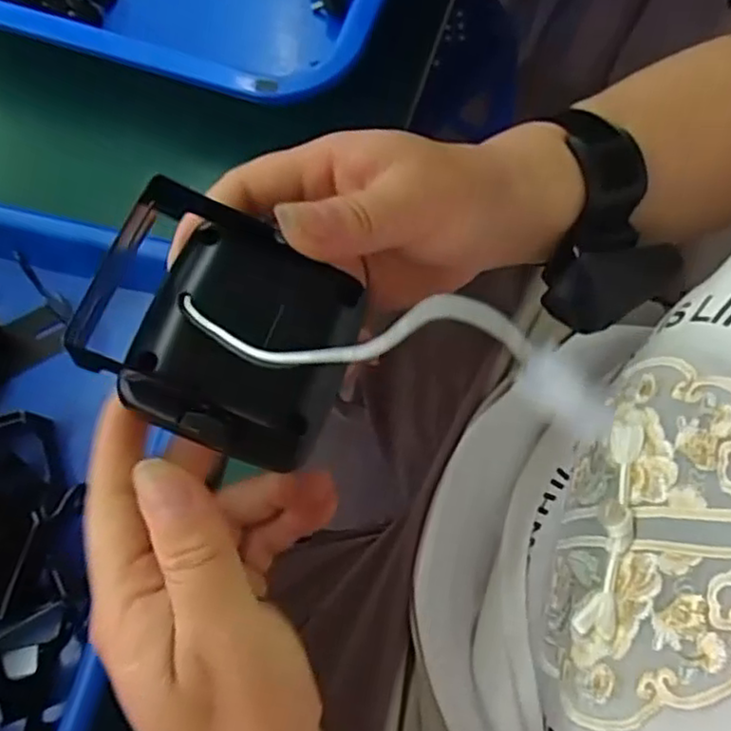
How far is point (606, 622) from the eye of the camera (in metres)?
0.225

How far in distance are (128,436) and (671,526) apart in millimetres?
185

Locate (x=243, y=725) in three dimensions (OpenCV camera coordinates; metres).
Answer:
(-0.033, 0.099, 0.183)

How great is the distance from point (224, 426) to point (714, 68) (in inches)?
11.27

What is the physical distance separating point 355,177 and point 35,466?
18.5cm

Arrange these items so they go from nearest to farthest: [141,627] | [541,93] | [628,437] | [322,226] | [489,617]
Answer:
[141,627]
[322,226]
[628,437]
[489,617]
[541,93]

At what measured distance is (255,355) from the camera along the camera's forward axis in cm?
18.9

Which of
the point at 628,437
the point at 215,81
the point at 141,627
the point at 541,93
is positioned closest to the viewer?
the point at 141,627

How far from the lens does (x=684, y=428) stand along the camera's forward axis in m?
0.236

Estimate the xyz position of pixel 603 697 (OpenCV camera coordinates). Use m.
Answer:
(0.077, 0.108, 0.217)

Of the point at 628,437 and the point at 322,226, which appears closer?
the point at 322,226

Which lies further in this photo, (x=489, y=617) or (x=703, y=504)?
(x=489, y=617)

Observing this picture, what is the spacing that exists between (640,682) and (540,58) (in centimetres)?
112.3

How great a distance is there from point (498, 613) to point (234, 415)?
200mm

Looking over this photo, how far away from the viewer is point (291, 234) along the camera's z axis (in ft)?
0.684

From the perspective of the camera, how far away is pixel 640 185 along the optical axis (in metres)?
0.292

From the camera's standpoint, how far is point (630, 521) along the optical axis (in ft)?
0.787

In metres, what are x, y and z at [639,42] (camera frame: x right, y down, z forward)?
(0.443, -0.523, 1.082)

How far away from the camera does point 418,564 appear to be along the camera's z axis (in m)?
0.442

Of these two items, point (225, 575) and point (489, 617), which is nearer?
point (225, 575)

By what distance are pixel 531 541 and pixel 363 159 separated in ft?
0.627

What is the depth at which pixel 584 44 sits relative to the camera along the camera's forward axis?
1094 millimetres

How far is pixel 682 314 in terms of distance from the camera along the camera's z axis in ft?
0.885
